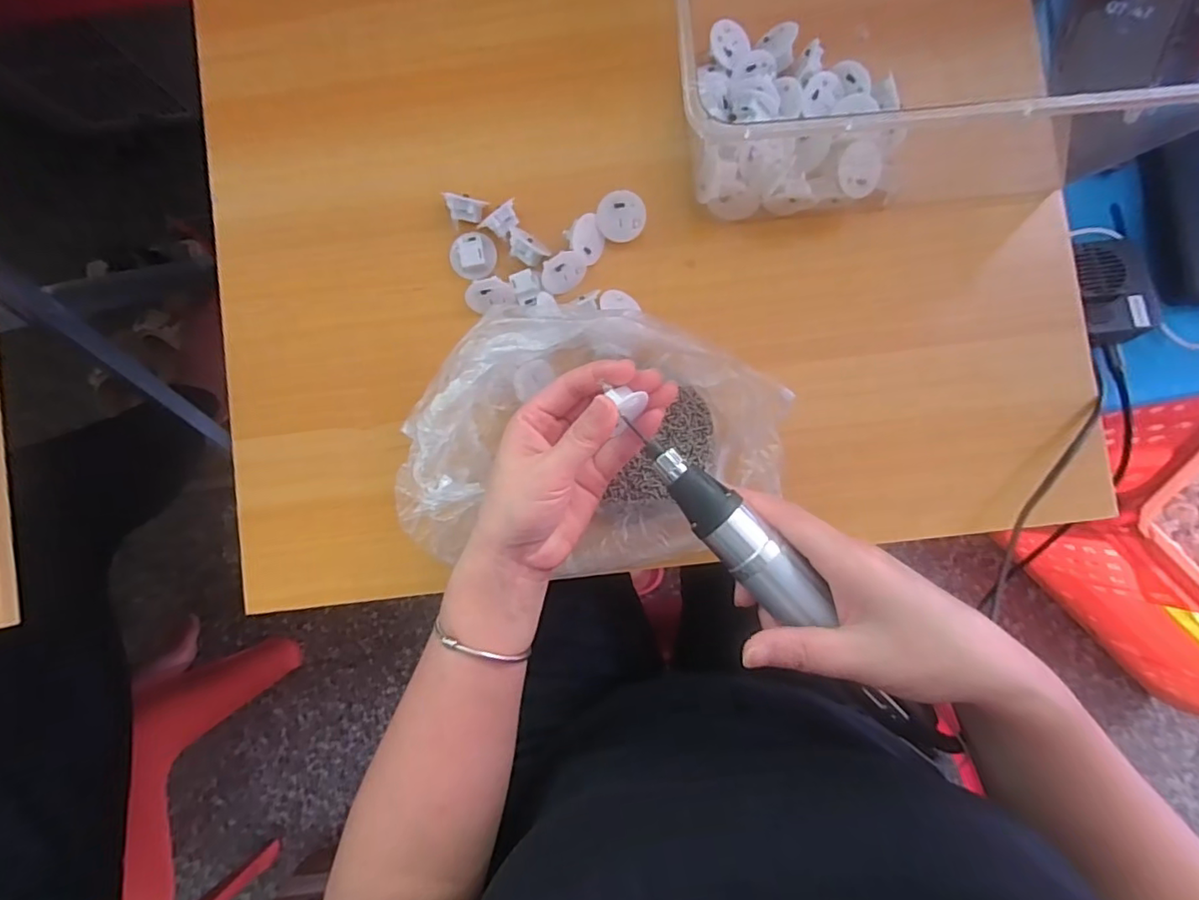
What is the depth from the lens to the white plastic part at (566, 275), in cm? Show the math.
Edge pixels: (541, 272), (586, 272)
Physical size across the line of sight ≈ 3.0 cm
Size in the image = 586 - 541 = 45 px
Focal length ≈ 570 px
Distance from the camera = focal length · physical size / size in the image = 570 · 3.0 / 45 = 38.0 cm
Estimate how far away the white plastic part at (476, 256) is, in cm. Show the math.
Edge pixels: (473, 231), (473, 280)
Physical size across the line of sight ≈ 3.4 cm
Size in the image = 280 - 231 = 49 px
Distance from the camera = focal length · physical size / size in the image = 570 · 3.4 / 49 = 39.6 cm
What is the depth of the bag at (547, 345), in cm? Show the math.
Edge pixels: (401, 430), (780, 430)
Physical size across the line of sight ≈ 24.3 cm
Size in the image = 780 - 401 = 379 px
Distance from the camera = focal length · physical size / size in the image = 570 · 24.3 / 379 = 36.5 cm
